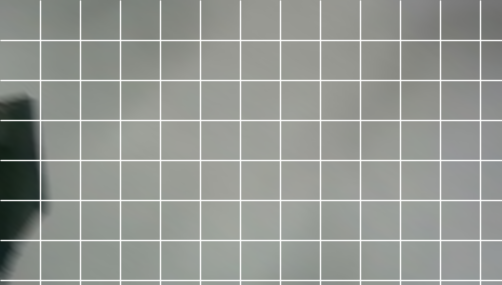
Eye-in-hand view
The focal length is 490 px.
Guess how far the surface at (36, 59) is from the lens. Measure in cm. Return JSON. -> {"result_cm": 20.6}
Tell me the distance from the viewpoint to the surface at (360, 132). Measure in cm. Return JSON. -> {"result_cm": 21.3}
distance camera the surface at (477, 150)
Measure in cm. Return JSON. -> {"result_cm": 21.9}
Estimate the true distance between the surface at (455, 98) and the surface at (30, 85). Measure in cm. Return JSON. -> {"result_cm": 19.2}
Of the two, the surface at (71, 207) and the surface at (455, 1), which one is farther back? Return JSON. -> {"result": "surface at (455, 1)"}
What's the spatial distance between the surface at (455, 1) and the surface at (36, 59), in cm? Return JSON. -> {"result_cm": 23.4}
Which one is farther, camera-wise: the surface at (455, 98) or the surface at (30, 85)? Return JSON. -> {"result": "surface at (455, 98)"}
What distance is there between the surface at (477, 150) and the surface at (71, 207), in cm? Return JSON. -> {"result_cm": 17.0}
